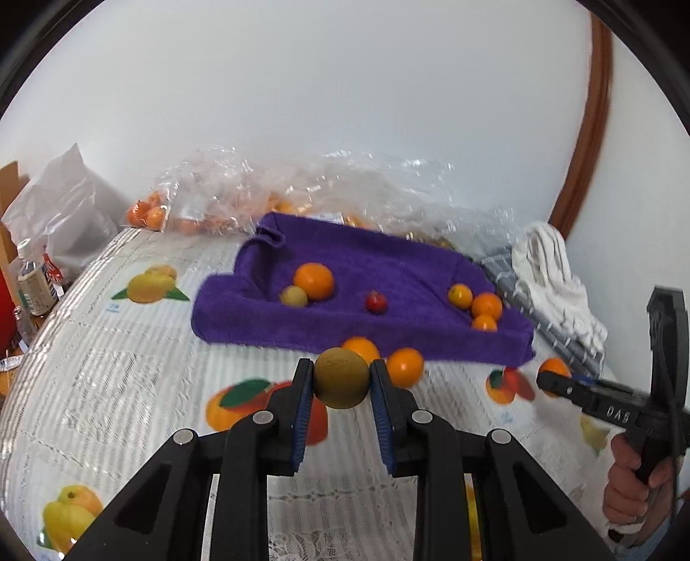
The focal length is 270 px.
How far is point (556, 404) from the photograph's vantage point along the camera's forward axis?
0.225 meters

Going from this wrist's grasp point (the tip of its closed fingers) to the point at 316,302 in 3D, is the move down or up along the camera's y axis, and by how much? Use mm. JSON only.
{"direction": "up", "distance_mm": 32}

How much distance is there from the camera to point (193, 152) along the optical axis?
36.3 cm

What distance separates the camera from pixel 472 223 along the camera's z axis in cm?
41.0

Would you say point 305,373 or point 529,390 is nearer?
point 305,373

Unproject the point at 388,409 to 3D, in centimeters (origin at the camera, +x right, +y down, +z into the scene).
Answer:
(1.5, 3.6, 8.1)

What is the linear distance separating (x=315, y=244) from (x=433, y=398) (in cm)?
25.2

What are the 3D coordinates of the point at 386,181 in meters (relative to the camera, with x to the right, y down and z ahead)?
(0.076, -0.204, 0.426)

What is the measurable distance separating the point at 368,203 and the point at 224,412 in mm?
369

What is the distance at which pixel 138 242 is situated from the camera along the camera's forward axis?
272 millimetres

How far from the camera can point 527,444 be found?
17.7 centimetres

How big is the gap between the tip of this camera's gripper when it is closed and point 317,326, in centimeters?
7.7

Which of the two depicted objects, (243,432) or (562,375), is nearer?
(243,432)

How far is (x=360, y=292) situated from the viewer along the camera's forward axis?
0.980 feet

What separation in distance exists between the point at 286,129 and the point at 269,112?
0.045 metres

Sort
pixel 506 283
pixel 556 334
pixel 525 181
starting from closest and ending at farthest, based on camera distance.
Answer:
pixel 556 334 < pixel 506 283 < pixel 525 181

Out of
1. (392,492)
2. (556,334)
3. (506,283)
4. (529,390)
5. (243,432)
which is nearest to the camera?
(243,432)

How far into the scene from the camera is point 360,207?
40.6 cm

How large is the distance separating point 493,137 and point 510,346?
17.79 inches

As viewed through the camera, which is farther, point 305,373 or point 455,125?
point 455,125

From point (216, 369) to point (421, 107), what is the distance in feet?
1.670

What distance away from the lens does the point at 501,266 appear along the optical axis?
0.434 meters

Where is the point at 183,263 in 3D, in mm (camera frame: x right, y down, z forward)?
(-182, -41, 264)

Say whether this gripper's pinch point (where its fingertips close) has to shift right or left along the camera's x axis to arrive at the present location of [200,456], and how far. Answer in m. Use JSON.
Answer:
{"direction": "left", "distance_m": 0.043}

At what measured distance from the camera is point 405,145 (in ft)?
1.379

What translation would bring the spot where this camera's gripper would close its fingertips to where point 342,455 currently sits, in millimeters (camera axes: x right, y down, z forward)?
(0, 66, 20)

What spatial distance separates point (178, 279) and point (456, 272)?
388 mm
